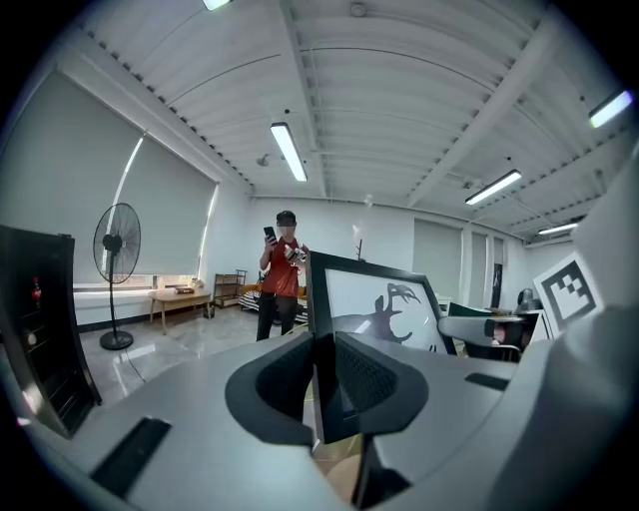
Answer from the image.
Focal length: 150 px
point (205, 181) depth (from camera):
8 ft
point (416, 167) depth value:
7 ft
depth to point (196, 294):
6 ft
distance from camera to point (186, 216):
7 ft
